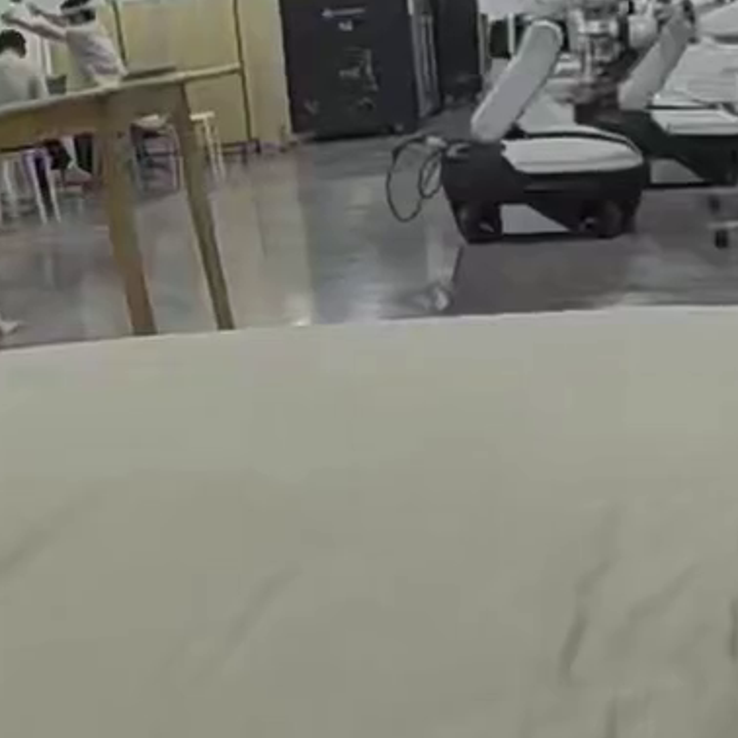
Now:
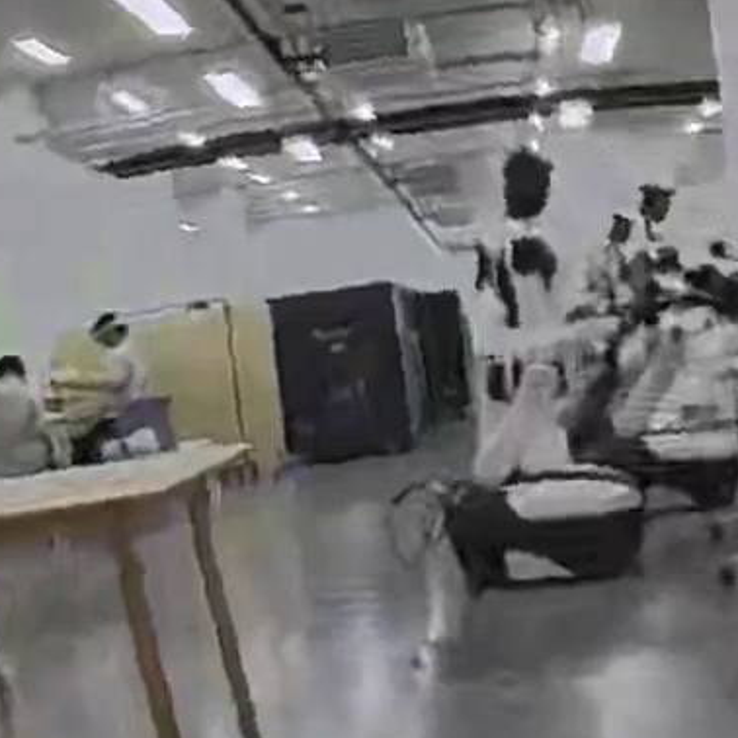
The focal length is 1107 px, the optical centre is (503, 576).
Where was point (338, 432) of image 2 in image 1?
[345, 111]
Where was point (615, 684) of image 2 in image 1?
[597, 323]
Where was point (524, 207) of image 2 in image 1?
out of view
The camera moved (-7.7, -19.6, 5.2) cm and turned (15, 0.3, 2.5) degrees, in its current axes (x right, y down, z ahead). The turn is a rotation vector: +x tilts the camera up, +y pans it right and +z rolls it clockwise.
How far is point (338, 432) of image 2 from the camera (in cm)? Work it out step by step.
Same point in image 1: (345, 111)
Lens distortion: too large to triangulate
Depth ≈ 791.3 cm
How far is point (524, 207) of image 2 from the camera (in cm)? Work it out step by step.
Same point in image 1: out of view, so can't triangulate
Depth ≈ 379.3 cm
